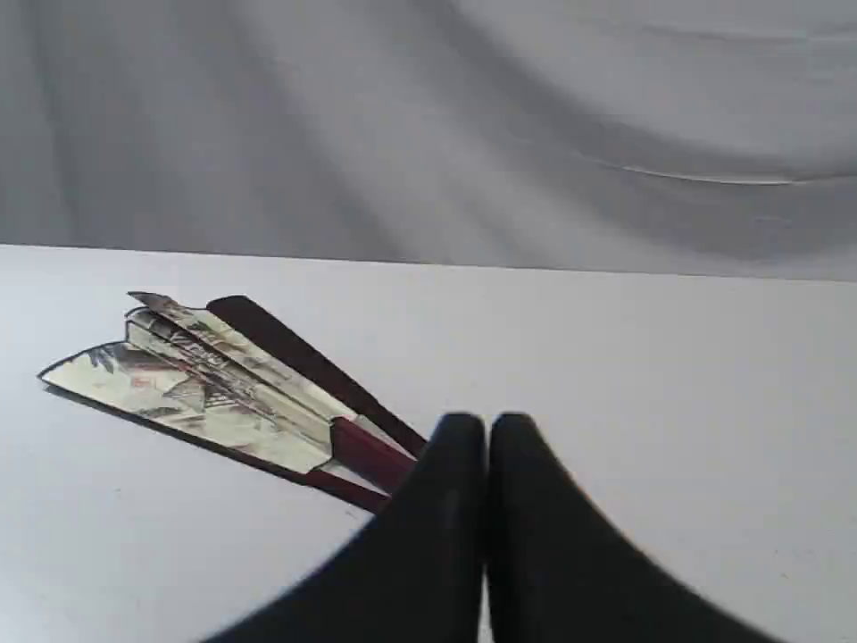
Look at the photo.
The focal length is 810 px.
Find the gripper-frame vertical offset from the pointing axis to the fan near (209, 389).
16.4 cm down.
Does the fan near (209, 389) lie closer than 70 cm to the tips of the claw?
Yes.
